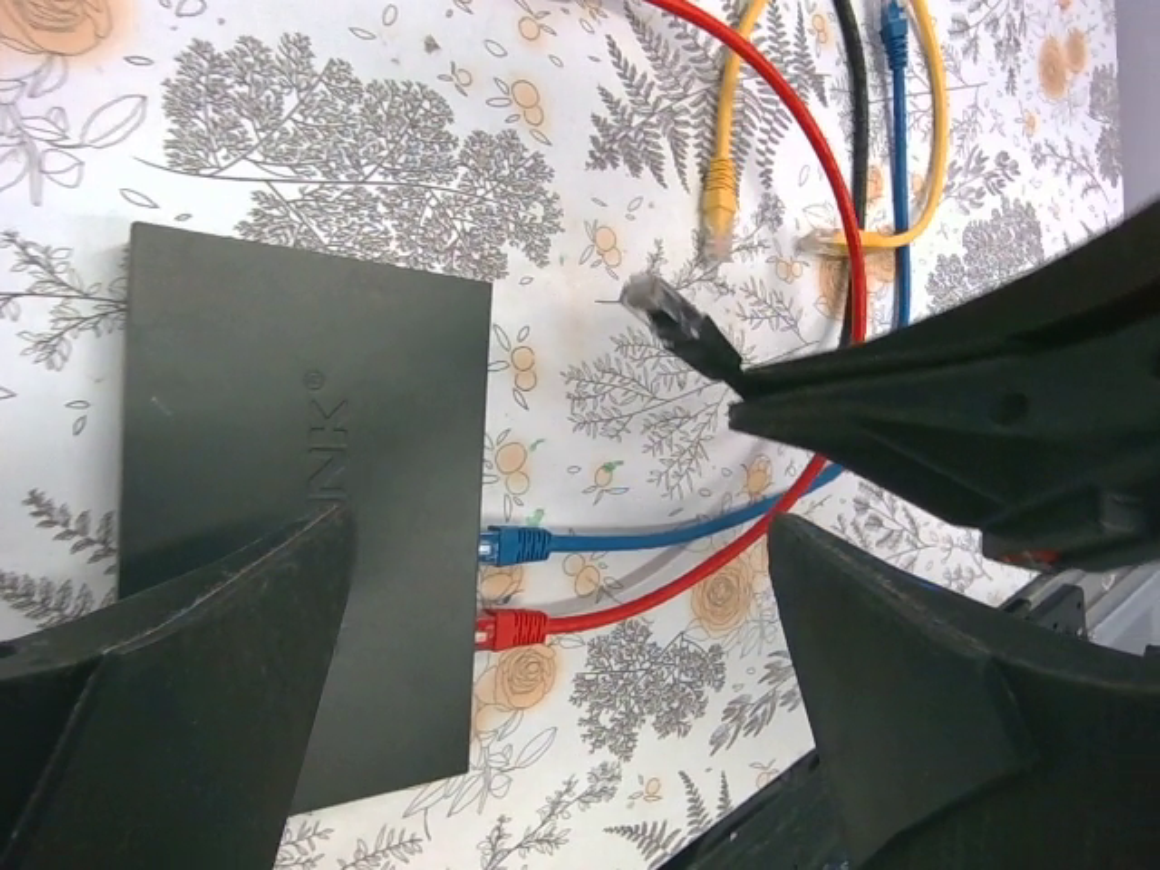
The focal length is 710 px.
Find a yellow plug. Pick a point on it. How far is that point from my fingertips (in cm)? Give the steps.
Where the fingertips would meet: at (559, 527), depth ~ 14.9 cm
Yellow plug: at (718, 198), depth ~ 30.8 cm
Forward = object depth - fingertip depth = 30.8 - 14.9 = 15.9 cm
Right of the fingertips ~ 6.8 cm
Down from the fingertips ~ -12.4 cm
Straight-line distance = sqrt(forward**2 + right**2 + down**2) = sqrt(15.9**2 + 6.8**2 + (-12.4)**2) = 21.3 cm
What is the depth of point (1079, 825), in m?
0.062
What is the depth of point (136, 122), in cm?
19.2
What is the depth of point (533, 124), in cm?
26.0
